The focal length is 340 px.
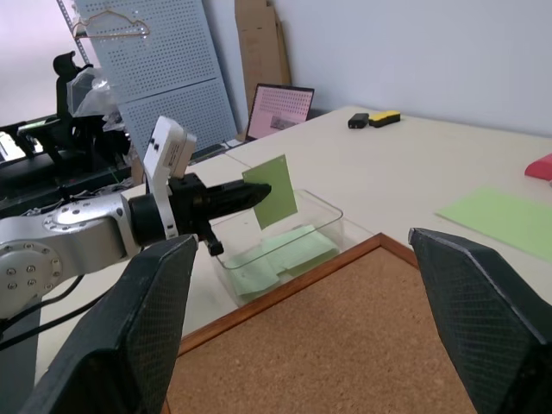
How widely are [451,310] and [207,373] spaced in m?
0.253

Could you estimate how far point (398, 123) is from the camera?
761 millimetres

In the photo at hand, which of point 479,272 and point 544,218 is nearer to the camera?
point 479,272

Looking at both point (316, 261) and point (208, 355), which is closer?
point (208, 355)

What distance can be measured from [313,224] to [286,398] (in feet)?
0.786

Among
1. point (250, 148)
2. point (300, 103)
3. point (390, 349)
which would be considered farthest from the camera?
point (300, 103)

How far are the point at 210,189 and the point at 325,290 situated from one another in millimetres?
153

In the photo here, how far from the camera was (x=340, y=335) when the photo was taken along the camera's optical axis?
289 millimetres

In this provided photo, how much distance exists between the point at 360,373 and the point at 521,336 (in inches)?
8.89

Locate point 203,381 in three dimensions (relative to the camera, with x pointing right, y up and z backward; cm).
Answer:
(-5.4, -14.4, -27.7)

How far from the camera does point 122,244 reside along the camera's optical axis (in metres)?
0.304

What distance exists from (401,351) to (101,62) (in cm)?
145.1

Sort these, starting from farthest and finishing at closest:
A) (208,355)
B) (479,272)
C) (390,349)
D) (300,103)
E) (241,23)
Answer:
(241,23) > (300,103) > (208,355) > (390,349) > (479,272)

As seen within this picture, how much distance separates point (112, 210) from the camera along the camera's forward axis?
292 mm

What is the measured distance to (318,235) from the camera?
0.368m

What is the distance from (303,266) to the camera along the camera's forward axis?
0.379m

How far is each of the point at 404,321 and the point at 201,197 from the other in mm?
213

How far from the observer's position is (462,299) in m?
0.074

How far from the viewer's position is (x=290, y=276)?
369 millimetres

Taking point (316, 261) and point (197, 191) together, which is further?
point (316, 261)

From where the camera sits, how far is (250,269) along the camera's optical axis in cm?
36.6

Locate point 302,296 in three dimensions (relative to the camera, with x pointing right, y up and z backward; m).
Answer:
(0.032, -0.089, -0.339)

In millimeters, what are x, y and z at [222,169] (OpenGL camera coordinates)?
(-105, 85, -743)
